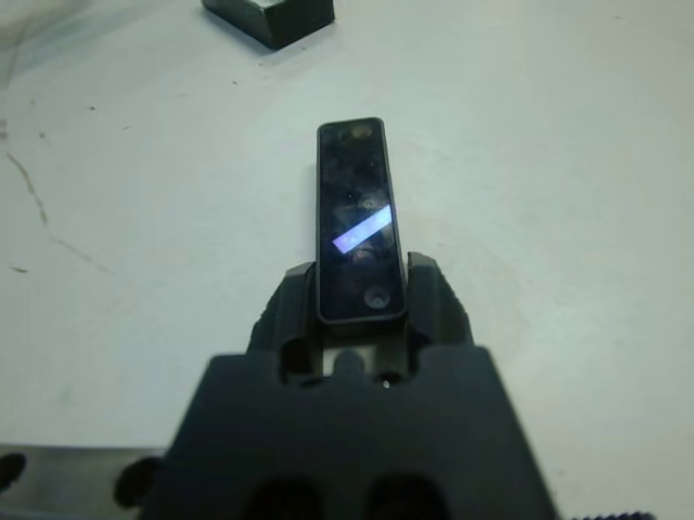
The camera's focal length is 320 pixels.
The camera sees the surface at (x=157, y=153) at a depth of 16.3 cm.
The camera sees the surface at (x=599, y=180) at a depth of 12.9 cm.
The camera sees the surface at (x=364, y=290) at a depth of 9.8 cm.
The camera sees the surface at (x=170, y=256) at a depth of 13.2 cm.
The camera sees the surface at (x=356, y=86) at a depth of 17.4 cm.
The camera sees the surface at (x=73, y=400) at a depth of 10.7 cm.
